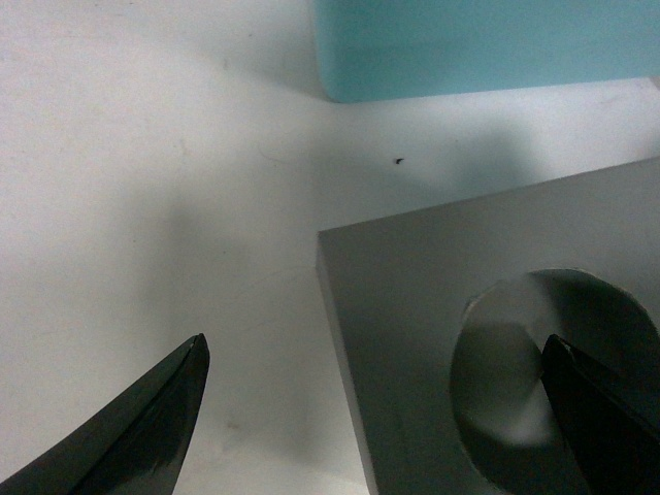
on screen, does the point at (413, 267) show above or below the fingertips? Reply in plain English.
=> In the 2D image, the point at (413, 267) is above the fingertips.
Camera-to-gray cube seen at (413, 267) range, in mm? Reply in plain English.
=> Looking through the camera, the gray cube seen at (413, 267) is about 94 millimetres away.
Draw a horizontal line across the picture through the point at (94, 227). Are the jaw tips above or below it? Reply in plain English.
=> The jaw tips appear below the point at (94, 227) in the picture.
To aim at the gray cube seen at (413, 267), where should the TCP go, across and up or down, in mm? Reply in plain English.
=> The horizontal and vertical correction to target the gray cube seen at (413, 267) is 10 millimetres to the right and 20 millimetres up.
